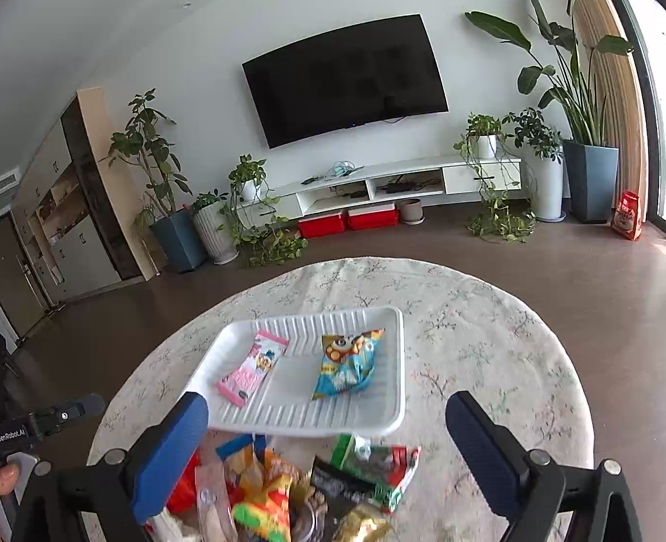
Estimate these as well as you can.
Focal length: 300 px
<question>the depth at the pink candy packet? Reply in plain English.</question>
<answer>It's roughly 0.36 metres from the lens.</answer>
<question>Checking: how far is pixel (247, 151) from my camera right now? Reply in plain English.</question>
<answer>Looks like 2.22 metres.</answer>
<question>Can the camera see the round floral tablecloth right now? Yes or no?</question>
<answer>yes</answer>
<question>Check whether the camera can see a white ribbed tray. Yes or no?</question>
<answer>yes</answer>
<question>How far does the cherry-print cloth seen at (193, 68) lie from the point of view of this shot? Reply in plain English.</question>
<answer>I don't see the cherry-print cloth anywhere in the frame.</answer>
